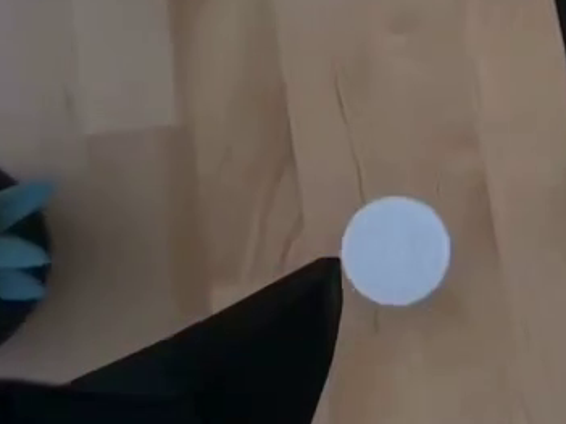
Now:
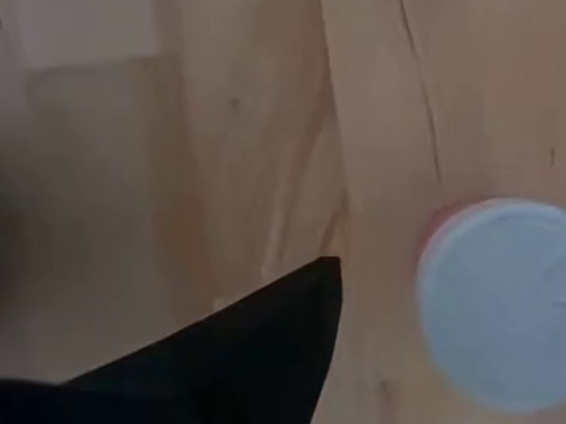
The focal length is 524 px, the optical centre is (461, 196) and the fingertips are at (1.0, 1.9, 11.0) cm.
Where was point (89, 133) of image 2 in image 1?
[127, 177]
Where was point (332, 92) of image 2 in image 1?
[293, 150]
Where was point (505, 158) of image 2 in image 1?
[407, 189]
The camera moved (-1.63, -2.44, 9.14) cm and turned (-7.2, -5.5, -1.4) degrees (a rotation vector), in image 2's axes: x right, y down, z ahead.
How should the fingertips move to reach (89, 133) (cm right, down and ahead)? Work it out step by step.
Same point in image 1: (127, 177)
Lens distortion: small
With the camera's turn undone = (127, 177) rotated by (7.2, 5.5, 1.4) degrees = (191, 106)
Parallax in x = 191 - 89 = 102 px
Pixels from centre = 191 - 461 = -270 px
Depth = (focal length * move right - pixels from centre * move ahead) / parallax = (524 * (-1.63) - (-270) * 9.14) / 102 = (-854.12 - (-2467.8)) / 102 = 1613.68 / 102 = 15.8 cm
Right of the camera = (x - centre x) * depth / focal length = (89 - 461) * 15.8 / 524 = -11.2 cm
Down from the camera = (y - centre y) * depth / focal length = (133 - 196) * 15.8 / 524 = -1.9 cm
From the fingertips = (right, down, depth) - fingertips = (-11.2, -1.9, 15.8) - (1.0, 1.9, 11.0) = (-12.2, -3.8, 4.8) cm
Would closing now pinch that exact spot? no
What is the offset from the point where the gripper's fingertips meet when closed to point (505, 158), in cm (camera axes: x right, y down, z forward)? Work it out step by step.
Same point in image 1: (407, 189)
Lens distortion: small
With the camera's turn undone = (407, 189) rotated by (7.2, 5.5, 1.4) degrees = (458, 122)
Parallax in x = 458 - 505 = -47 px
Pixels from centre = 458 - 461 = -3 px
Depth = (focal length * move right - pixels from centre * move ahead) / parallax = (524 * (-1.63) - (-3) * 9.14) / (-47) = (-854.12 - (-27.42)) / (-47) = -826.7 / (-47) = 17.6 cm
Right of the camera = (x - centre x) * depth / focal length = (505 - 461) * 17.6 / 524 = 1.5 cm
Down from the camera = (y - centre y) * depth / focal length = (158 - 196) * 17.6 / 524 = -1.3 cm
From the fingertips = (right, down, depth) - fingertips = (1.5, -1.3, 17.6) - (1.0, 1.9, 11.0) = (0.5, -3.2, 6.6) cm
Would closing now pinch that exact spot? no
